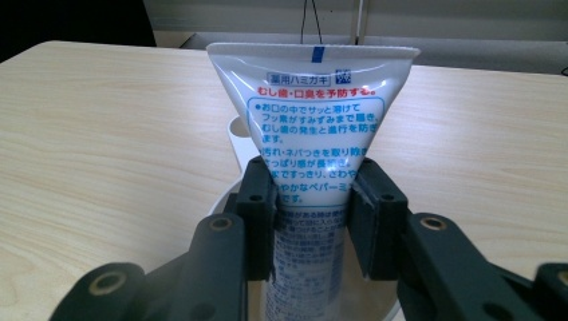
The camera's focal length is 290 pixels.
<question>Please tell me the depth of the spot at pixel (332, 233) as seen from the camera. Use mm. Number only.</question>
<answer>89</answer>
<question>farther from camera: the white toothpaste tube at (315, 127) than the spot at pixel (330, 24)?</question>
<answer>no</answer>
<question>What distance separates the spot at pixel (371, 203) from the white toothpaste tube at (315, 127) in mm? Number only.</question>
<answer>27</answer>
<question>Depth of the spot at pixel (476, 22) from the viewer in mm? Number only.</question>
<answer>1196</answer>
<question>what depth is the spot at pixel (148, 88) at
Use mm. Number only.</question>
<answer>377</answer>
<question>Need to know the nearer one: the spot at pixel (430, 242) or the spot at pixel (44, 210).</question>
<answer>spot at pixel (430, 242)</answer>
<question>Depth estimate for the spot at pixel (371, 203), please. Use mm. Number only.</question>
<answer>76</answer>
